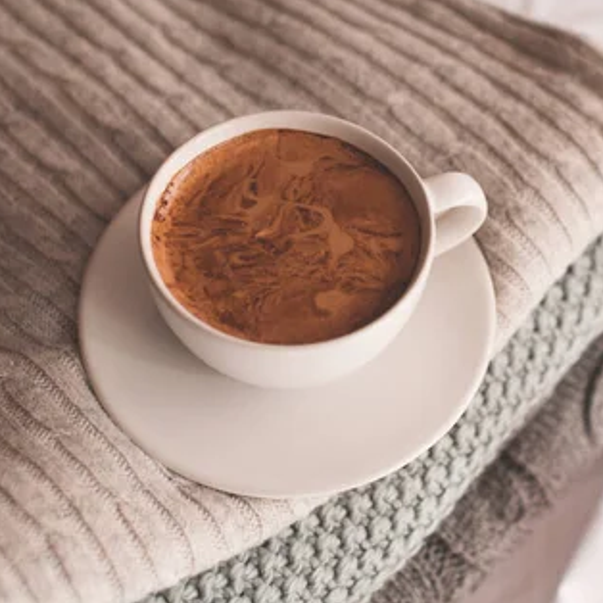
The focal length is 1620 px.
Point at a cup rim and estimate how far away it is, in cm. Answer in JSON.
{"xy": [264, 125], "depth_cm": 58.2}
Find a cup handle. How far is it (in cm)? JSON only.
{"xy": [454, 208], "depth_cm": 58.0}
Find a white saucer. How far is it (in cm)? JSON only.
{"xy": [283, 421], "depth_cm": 56.0}
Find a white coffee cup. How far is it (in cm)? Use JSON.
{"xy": [348, 350], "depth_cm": 53.7}
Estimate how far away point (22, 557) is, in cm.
52.0
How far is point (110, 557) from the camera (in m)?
0.530
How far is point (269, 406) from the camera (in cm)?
56.3
